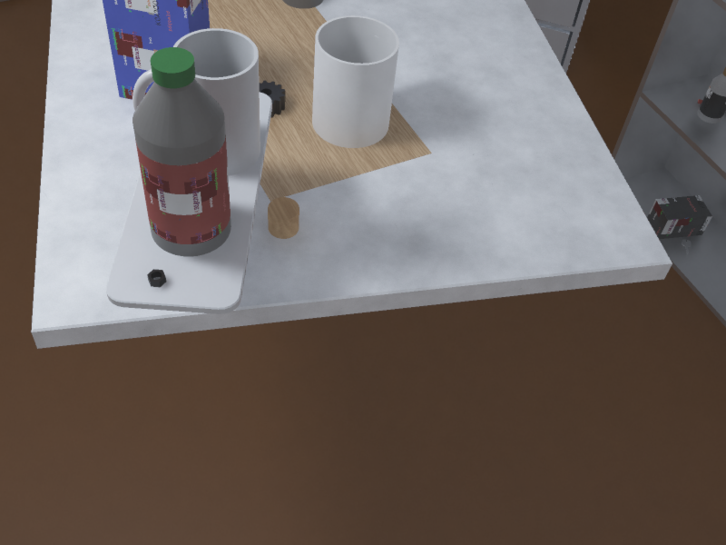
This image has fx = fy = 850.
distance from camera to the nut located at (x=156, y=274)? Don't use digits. Sixty-eight centimetres
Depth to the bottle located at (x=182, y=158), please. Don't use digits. Sixty-two centimetres
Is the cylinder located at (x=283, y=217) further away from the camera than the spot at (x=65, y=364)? No
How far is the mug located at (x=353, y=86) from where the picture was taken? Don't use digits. Ninety-one centimetres
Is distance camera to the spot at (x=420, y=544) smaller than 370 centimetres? Yes
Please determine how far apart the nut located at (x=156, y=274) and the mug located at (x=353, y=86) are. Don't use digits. Thirty-four centimetres
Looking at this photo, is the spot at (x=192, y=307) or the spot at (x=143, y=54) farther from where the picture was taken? The spot at (x=143, y=54)
